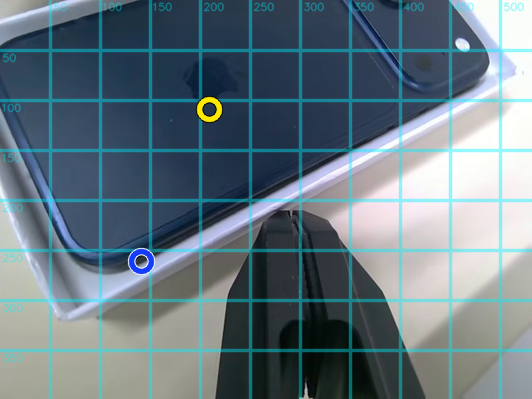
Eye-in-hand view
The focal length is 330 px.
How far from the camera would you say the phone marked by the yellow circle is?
approx. 9.9 centimeters

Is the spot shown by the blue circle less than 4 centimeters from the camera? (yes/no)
no

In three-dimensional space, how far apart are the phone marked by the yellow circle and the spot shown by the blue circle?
approx. 4.8 centimeters

